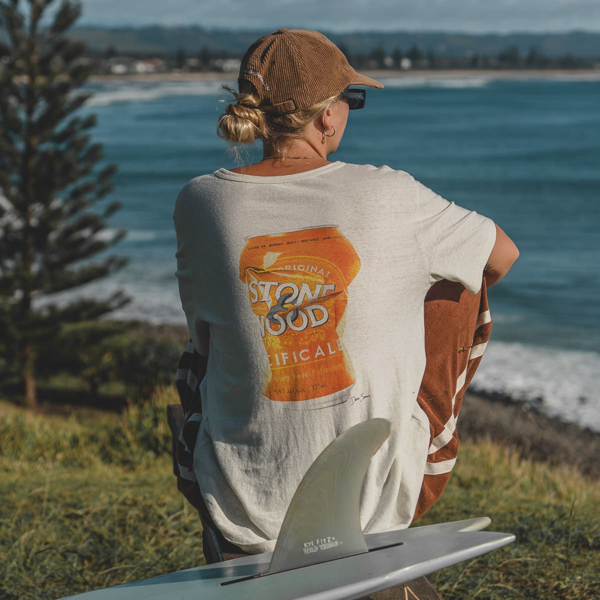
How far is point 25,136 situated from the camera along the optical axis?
43.0 ft

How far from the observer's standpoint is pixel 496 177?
133 ft

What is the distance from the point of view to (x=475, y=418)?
33.1 ft

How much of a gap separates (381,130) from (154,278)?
49.8m

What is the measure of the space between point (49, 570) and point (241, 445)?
1.24m

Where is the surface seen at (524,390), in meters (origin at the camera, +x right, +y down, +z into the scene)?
(3.71, 1.49, 11.52)

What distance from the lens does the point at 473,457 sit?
502 centimetres

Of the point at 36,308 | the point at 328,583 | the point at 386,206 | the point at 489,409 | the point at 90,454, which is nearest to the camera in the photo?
the point at 328,583

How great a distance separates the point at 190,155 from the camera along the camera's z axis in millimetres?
49812

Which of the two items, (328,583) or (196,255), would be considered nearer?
(328,583)

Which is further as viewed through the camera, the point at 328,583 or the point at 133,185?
the point at 133,185

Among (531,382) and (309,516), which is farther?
(531,382)

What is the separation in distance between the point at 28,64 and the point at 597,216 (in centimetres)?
2358

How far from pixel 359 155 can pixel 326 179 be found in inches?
1866

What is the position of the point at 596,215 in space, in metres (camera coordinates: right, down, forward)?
(12.26, -3.49, 28.78)

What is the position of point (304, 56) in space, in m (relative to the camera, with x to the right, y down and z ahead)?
(0.01, -0.57, 1.63)

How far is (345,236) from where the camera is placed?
1.49 metres

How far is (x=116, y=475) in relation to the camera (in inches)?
166

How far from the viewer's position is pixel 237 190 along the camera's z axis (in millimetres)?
1557

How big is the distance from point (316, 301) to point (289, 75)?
0.54 metres

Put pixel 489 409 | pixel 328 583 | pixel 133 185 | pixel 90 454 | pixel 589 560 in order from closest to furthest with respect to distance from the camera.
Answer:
1. pixel 328 583
2. pixel 589 560
3. pixel 90 454
4. pixel 489 409
5. pixel 133 185

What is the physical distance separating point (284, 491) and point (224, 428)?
20 cm

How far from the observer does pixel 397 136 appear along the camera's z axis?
2395 inches
